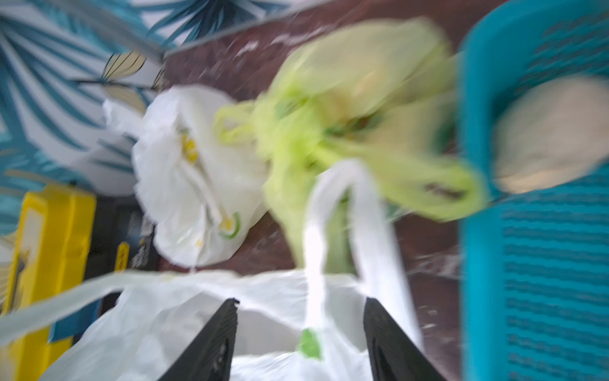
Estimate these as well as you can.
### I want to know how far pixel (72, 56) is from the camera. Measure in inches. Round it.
18

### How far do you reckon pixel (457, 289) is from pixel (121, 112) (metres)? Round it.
0.49

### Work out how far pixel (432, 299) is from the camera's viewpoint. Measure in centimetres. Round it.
23

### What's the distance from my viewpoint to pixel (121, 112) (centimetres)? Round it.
32

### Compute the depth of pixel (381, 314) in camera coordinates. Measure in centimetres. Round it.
8

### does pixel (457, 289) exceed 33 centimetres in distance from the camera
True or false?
false

